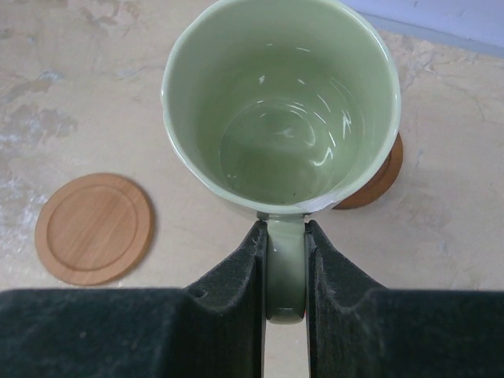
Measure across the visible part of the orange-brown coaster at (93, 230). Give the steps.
Physical size ~ 9.1 cm
Edges: (35, 229), (152, 229)
Size in pixels = 152 - 35 = 117 px
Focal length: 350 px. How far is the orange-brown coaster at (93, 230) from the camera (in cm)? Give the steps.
Distance from the camera = focal length * physical size / size in pixels = 350 * 9.1 / 117 = 27.2 cm
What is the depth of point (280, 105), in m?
0.179
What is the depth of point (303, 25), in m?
0.140
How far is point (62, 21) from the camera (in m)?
0.336
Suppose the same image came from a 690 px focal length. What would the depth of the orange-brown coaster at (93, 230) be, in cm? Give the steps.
Distance from the camera = focal length * physical size / size in pixels = 690 * 9.1 / 117 = 53.7 cm
